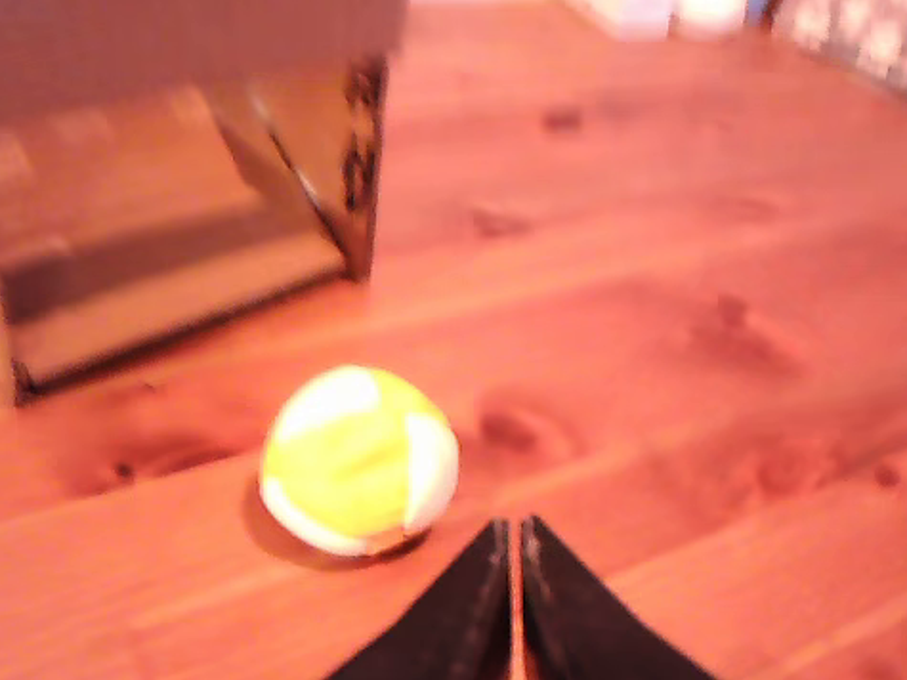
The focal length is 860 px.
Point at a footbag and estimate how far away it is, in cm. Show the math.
Position in the image: (359, 459)
Endpoints: (277, 414), (442, 514)
Span in pixels = √((442 − 277)² + (514 − 414)²) = 193 px
Physical span ≈ 5.9 cm
Distance = focal length × physical span ÷ span in pixels = 860 × 5.9 ÷ 193 = 26.3 cm
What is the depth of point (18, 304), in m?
0.309
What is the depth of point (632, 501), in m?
0.311
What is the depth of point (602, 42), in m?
0.665
